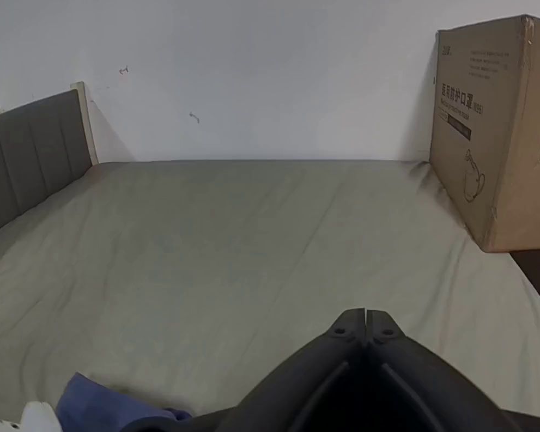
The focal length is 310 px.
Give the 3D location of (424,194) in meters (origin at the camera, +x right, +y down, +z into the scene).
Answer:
(0.445, -0.059, 0.817)

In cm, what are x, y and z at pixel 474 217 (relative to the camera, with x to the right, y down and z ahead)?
(47.1, 1.1, 61.3)

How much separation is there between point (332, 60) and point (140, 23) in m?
0.809

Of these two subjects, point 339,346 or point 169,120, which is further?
point 169,120

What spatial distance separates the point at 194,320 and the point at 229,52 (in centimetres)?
94.0

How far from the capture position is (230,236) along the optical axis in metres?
0.728

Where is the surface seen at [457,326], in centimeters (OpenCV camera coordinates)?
(28.0, 18.3, 40.6)

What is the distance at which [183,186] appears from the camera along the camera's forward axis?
101.8cm

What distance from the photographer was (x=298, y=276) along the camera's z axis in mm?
578

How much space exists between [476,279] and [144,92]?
4.363 feet

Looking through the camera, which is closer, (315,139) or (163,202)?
(163,202)

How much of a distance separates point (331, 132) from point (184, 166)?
58.5 centimetres

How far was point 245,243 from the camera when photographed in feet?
2.273

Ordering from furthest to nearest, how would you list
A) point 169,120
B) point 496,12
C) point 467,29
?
1. point 169,120
2. point 496,12
3. point 467,29

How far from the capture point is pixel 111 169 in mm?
1285

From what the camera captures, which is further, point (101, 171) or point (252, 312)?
point (101, 171)

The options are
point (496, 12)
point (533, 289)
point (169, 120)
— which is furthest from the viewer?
point (169, 120)

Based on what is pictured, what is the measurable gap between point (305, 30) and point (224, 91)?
38.1 cm

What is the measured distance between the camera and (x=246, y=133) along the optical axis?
1190 mm

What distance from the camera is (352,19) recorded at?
0.894 metres

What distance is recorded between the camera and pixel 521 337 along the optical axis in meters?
0.348

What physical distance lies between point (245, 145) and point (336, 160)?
36.6 cm

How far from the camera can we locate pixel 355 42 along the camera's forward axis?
0.931m
